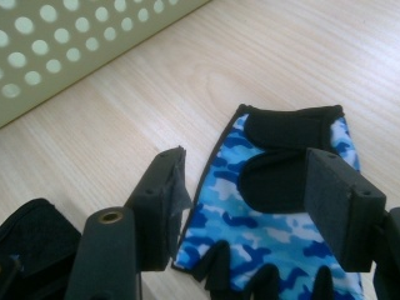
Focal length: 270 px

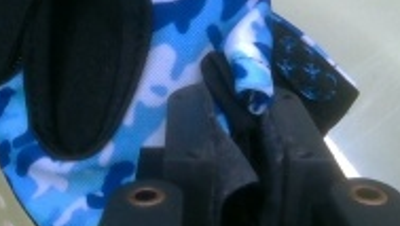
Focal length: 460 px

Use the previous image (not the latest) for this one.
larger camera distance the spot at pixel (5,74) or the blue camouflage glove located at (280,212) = the spot at pixel (5,74)
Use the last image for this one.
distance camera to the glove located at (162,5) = 3.5 in
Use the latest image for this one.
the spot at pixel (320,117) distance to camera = 3.9 in
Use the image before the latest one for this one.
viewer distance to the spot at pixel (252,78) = 7.8 in
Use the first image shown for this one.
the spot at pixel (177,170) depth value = 3.6 in
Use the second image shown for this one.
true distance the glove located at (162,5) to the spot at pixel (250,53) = 0.8 in
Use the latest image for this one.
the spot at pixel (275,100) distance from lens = 3.5 in
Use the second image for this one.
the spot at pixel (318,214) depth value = 2.9 in
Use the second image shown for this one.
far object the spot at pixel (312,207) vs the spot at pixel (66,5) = the spot at pixel (66,5)
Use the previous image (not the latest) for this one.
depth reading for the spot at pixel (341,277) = 4.8 in
